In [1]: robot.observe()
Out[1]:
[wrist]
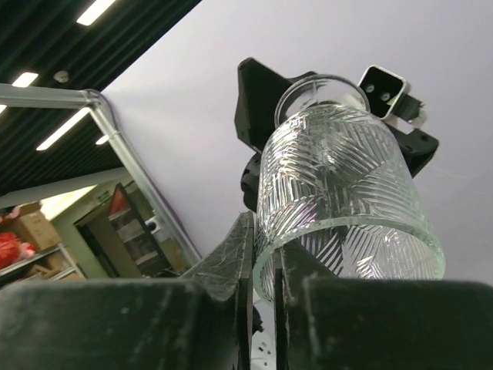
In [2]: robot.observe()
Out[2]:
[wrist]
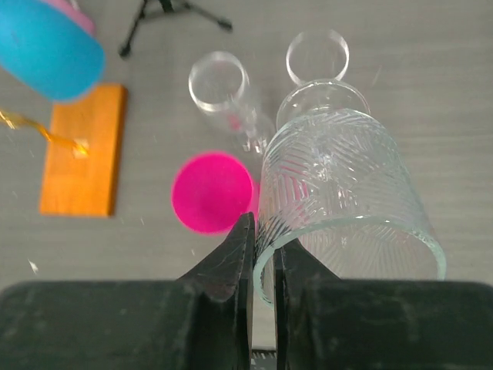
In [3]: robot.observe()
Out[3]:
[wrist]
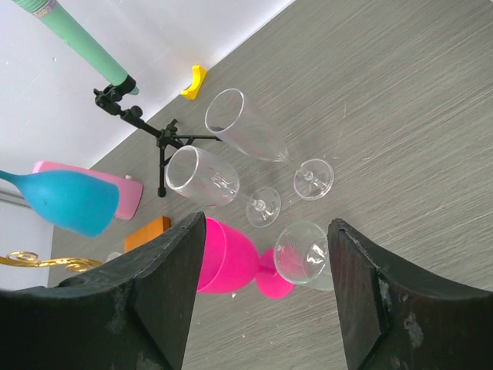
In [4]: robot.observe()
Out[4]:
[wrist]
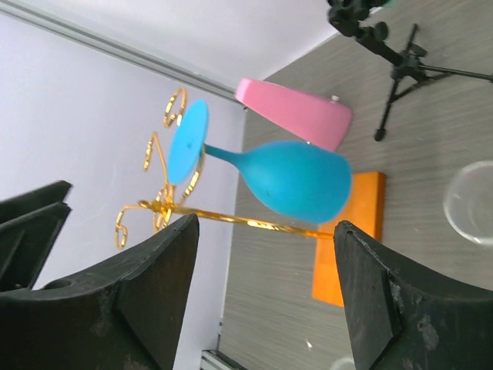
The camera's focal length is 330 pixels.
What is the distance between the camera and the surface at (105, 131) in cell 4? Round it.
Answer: 0.8 m
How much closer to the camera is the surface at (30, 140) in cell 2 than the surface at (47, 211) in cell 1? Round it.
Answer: 3.7 m
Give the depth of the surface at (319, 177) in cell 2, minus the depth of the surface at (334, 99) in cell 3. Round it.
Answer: -0.4 m
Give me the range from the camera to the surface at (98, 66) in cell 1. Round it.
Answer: 2.5 m
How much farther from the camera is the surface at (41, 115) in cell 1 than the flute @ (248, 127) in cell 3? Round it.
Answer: 2.7 m
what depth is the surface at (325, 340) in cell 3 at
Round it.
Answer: 0.4 m
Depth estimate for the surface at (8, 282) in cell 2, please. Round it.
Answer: 0.6 m
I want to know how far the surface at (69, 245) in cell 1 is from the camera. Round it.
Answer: 4.4 m
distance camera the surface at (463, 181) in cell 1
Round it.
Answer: 0.6 m
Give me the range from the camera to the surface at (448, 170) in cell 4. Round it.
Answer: 0.4 m
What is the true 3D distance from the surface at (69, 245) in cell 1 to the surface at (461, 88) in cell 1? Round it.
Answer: 4.7 m
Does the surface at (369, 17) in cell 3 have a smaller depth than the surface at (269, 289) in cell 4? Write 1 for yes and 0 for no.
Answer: 1
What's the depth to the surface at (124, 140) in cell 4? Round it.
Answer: 0.8 m
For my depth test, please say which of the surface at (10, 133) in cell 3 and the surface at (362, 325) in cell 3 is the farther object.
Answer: The surface at (10, 133) in cell 3
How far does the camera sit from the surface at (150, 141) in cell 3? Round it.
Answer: 0.8 m
